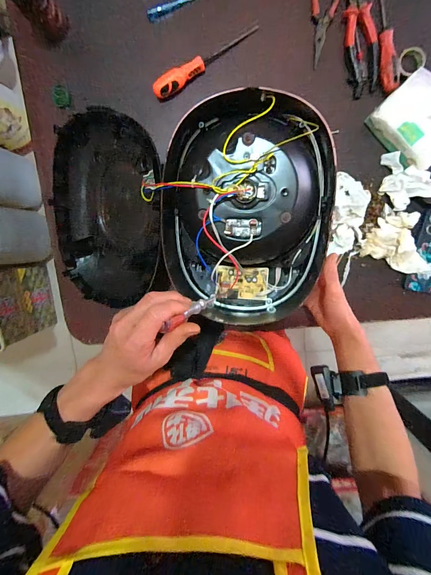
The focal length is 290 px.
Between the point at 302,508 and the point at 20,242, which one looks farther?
the point at 20,242

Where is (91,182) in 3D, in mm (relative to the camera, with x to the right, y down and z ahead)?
(-248, -210, 573)

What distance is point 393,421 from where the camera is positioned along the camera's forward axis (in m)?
0.398

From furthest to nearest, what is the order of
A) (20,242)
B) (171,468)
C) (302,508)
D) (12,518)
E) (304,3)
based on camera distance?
(20,242)
(304,3)
(12,518)
(171,468)
(302,508)

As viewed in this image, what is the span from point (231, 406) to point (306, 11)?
72.1 centimetres

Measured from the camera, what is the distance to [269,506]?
0.803 ft

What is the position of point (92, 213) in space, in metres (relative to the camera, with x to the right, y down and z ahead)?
(-0.255, -0.153, 0.593)

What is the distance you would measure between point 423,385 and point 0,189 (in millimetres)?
1819

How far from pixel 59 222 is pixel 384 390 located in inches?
25.98

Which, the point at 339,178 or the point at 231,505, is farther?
the point at 339,178

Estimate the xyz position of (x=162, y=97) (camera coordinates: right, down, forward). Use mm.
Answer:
(-103, -371, 556)

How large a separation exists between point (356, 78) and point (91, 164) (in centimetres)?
53.0

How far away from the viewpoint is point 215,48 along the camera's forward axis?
1.834 feet

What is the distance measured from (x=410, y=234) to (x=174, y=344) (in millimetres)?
506

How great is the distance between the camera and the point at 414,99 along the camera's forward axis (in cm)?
49.4

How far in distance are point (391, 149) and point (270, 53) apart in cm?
30.0

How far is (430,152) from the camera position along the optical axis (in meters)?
0.507

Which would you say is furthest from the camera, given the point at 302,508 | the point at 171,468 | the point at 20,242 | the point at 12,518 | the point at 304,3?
the point at 20,242

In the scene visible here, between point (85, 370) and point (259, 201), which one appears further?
point (259, 201)

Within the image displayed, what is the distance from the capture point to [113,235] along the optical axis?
59.3 centimetres

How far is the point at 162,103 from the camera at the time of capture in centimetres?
57.5

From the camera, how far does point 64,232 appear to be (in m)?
0.599

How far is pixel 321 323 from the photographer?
49.9 cm
